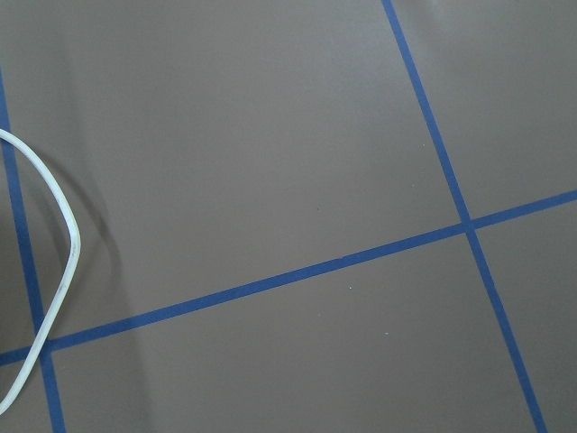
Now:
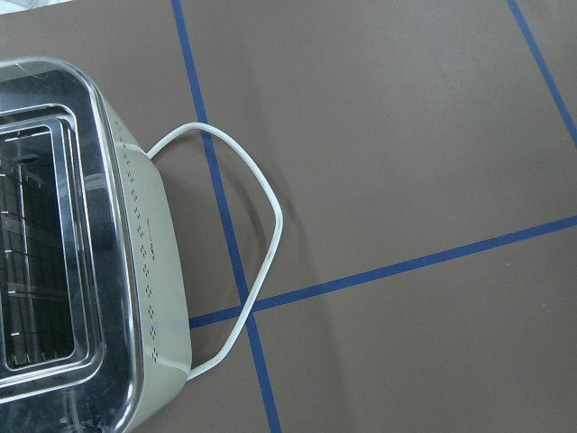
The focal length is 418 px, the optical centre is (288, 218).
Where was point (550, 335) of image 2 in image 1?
[393, 367]
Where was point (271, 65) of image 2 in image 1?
[91, 55]
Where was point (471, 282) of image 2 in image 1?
[309, 310]
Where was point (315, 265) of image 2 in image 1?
[129, 295]
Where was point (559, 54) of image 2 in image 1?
[429, 47]
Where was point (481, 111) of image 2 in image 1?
[335, 113]
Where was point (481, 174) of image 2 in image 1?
[330, 186]
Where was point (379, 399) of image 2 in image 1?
out of view
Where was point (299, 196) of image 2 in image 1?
[115, 213]
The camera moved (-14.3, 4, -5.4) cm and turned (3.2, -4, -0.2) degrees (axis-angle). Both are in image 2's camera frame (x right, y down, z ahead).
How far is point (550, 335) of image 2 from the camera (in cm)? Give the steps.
In image 1: (393, 367)
Lens distortion: small
Without the rotation = (393, 367) rotated by (-3.2, 4, 0.2) degrees = (427, 398)
Parallax in x = 427 - 550 = -123 px
Pixels from centre = 427 - 288 = 139 px
Depth = (focal length · move right - pixels from centre · move ahead) / parallax = (418 · (-14.3) - 139 · (-5.4)) / (-123) = (-5977.4 - (-750.6)) / (-123) = -5226.8 / (-123) = 42.5 cm
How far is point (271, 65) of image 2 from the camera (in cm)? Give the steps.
In image 1: (91, 55)
Lens distortion: small
Without the rotation = (91, 55) rotated by (-3.2, 4, 0.2) degrees = (129, 85)
Parallax in x = 129 - 271 = -142 px
Pixels from centre = 129 - 288 = -159 px
Depth = (focal length · move right - pixels from centre · move ahead) / parallax = (418 · (-14.3) - (-159) · (-5.4)) / (-142) = (-5977.4 - 858.6) / (-142) = -6836 / (-142) = 48.1 cm
